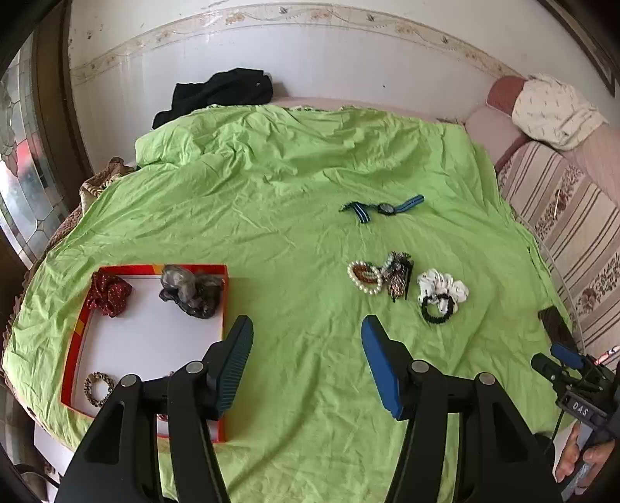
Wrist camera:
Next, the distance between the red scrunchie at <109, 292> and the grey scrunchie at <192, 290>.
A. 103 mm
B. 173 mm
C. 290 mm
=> B.
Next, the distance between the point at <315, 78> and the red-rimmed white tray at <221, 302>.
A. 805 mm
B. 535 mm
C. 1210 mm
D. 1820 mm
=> A.
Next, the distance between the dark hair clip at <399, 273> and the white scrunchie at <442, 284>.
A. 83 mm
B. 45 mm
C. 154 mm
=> A.
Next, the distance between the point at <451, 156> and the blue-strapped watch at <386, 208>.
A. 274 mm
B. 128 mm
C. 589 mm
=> A.
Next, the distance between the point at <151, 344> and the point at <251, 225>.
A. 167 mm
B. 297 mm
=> B.
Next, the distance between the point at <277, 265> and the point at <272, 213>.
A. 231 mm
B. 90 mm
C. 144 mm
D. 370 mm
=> C.
